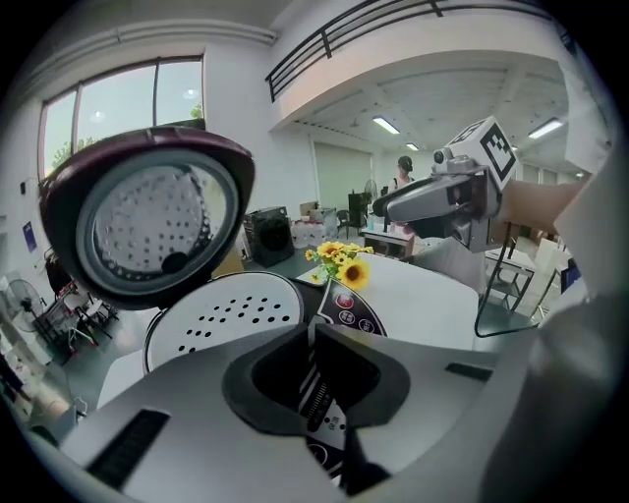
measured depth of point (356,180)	4.7 m
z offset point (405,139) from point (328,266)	3.3 m
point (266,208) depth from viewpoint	2.3 m
